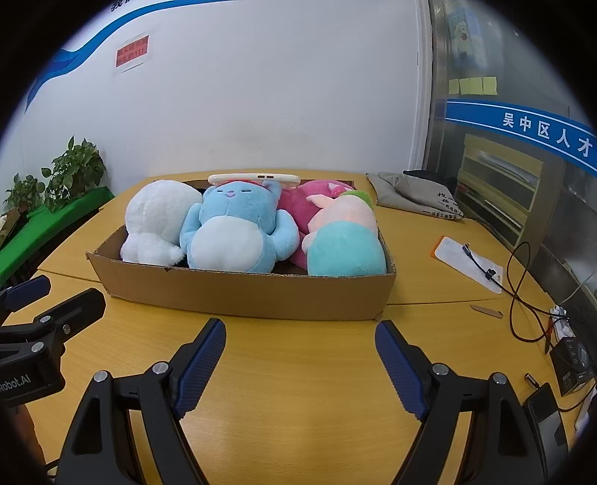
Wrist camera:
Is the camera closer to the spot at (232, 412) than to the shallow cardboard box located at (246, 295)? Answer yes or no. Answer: Yes
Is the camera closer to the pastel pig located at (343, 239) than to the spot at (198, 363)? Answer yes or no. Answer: No
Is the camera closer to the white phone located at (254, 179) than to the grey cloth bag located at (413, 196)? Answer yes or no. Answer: Yes
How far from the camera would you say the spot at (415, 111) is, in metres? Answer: I'd say 0.790 metres.
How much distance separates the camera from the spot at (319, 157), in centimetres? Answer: Close to 94.7 centimetres.
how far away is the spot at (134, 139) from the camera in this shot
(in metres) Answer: Maybe 0.846 metres.
